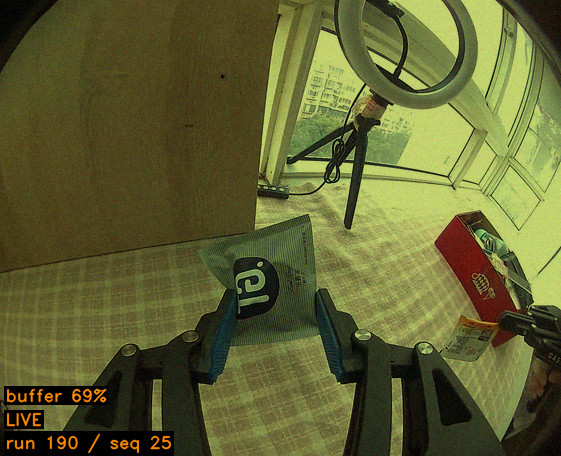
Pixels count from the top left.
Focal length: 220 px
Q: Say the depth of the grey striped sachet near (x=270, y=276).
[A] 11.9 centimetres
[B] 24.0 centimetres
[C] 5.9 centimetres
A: [A]
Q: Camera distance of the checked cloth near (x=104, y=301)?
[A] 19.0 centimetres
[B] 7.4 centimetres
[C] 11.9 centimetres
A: [A]
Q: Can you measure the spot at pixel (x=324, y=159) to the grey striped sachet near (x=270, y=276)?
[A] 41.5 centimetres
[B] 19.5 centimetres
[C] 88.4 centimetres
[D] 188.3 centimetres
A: [A]
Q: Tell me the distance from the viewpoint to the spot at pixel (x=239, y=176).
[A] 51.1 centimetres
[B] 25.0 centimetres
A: [B]
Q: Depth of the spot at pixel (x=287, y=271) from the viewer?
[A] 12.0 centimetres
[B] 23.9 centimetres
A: [A]
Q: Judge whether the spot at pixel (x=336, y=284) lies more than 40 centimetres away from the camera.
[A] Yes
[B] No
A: [B]
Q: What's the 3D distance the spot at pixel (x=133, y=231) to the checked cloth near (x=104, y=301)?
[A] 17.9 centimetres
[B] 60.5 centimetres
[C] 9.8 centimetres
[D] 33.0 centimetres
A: [C]
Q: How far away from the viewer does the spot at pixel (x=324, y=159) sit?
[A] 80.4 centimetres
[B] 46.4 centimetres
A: [B]
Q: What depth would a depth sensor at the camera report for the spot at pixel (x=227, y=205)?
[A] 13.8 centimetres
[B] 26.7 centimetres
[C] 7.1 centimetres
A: [B]
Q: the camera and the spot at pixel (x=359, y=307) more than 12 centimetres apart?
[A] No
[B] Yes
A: [B]
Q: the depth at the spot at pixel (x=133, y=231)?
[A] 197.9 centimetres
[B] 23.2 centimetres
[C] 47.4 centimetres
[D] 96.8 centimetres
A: [B]
